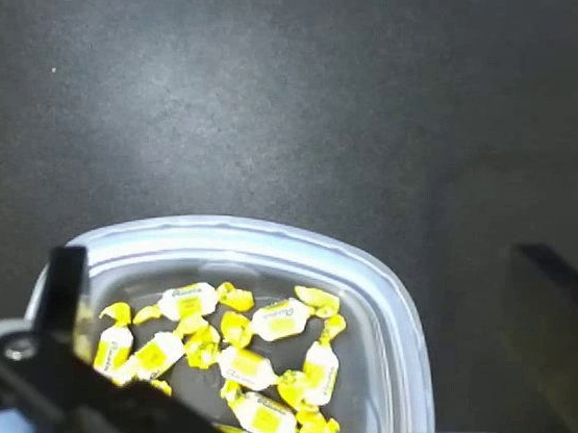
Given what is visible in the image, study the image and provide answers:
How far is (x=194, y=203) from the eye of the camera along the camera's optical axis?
14.64 inches

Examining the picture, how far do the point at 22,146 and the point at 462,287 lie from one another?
0.22 metres

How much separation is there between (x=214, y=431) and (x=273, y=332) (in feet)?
0.88

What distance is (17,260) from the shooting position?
0.37m

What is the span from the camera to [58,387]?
0.10 meters

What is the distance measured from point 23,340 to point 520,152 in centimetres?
30.0

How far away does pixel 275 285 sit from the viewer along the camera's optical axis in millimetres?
363

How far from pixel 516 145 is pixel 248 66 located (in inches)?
5.07

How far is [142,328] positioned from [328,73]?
153 mm

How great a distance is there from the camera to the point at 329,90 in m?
0.38

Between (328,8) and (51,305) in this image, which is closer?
(51,305)

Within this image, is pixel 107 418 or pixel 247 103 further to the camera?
pixel 247 103

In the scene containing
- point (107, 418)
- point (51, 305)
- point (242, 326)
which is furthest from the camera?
point (242, 326)

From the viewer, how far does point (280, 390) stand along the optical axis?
0.36 metres

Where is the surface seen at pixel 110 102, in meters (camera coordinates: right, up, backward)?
(-0.090, 0.058, -0.376)

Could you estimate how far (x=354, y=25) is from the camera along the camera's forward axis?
37.7 centimetres

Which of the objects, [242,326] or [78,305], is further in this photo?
[242,326]

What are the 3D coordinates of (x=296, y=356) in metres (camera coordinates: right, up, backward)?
(0.003, -0.065, -0.363)

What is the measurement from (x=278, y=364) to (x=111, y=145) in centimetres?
13.5

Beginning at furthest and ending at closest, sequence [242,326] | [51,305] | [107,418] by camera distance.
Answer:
[242,326]
[51,305]
[107,418]

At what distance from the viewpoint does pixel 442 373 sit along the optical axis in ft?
1.20

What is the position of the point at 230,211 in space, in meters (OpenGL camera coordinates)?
(-0.029, 0.002, -0.371)

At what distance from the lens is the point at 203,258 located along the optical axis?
0.33 m
